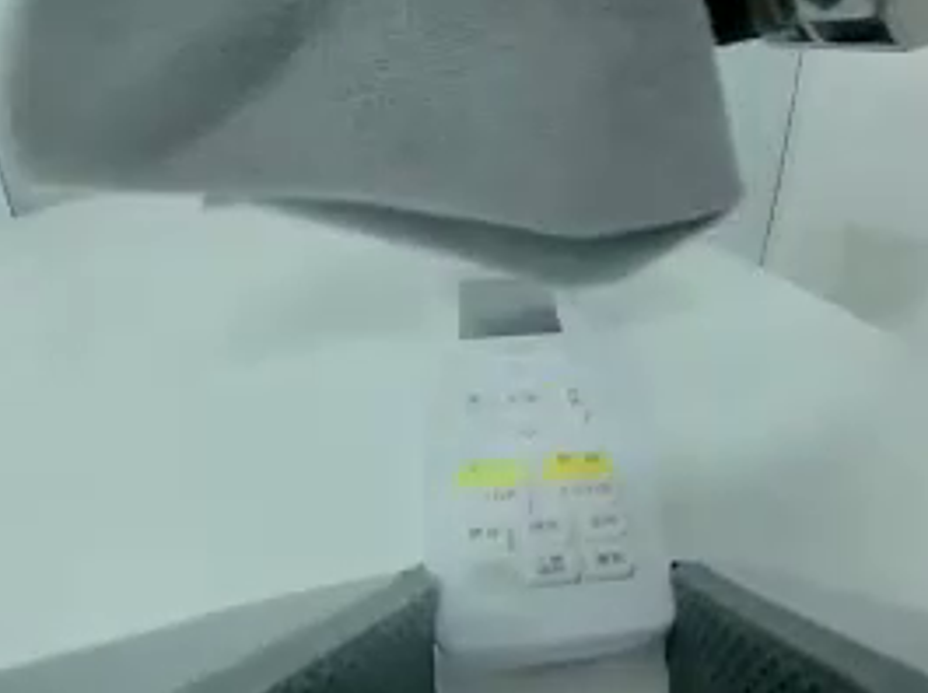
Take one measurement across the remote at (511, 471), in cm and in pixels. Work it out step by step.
Real span ≈ 4.7 cm
Opposite edges: (428, 485), (642, 451)
Apparent span = √((642 − 428)² + (485 − 451)²) = 217 px
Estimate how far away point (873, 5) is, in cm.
12.5
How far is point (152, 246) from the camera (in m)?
0.297
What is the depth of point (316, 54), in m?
0.105
